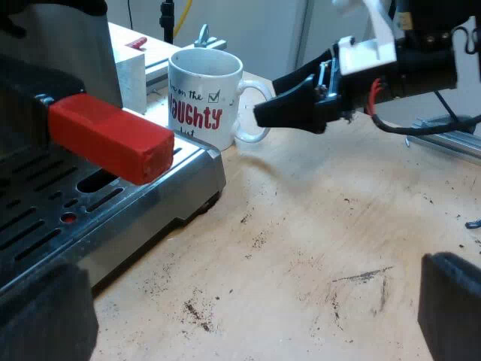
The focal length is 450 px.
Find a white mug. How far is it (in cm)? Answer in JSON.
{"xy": [206, 83], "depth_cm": 46.9}
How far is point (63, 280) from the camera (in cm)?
10.6
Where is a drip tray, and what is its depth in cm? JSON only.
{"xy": [69, 212], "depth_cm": 32.8}
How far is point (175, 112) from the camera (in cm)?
50.5
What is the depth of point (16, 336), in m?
0.09
